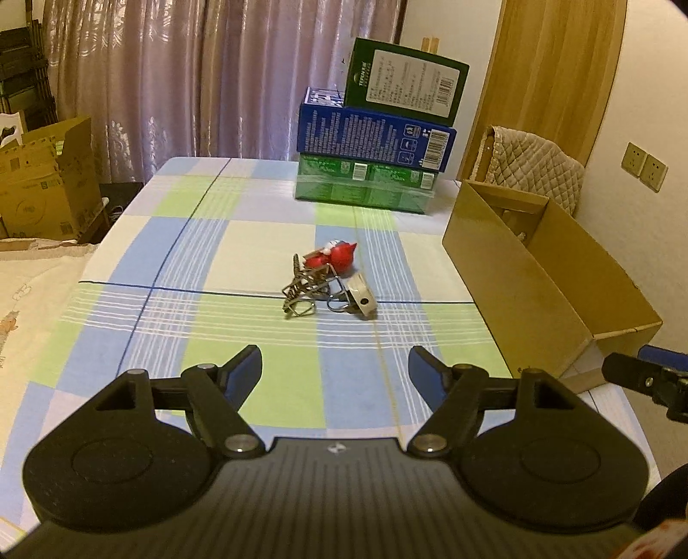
Need the farther of the spot at <588, 213> and the spot at <519, 349> from the camera.
Answer:
spot at <588, 213>
Order the spot at <246, 300> and the spot at <493, 179> by distance to the camera: which is closest?
Answer:
spot at <246, 300>
Depth reading at the spot at <93, 288>, in m? Number only.
Answer:
0.349
Need depth of the spot at <115, 98> from the camera. Use m. Number only.
Answer:
1.152
Determine whether the spot at <325, 399> is located at a distance greater than 0.44 meters from the camera.
Answer:
no
How far are the spot at <325, 399> and the spot at <588, 213> from each other, in m? Number only.
Answer:
1.066
What distance separates the spot at <493, 179> from the spot at <115, 98>, in m? Number only.
Answer:
1.707
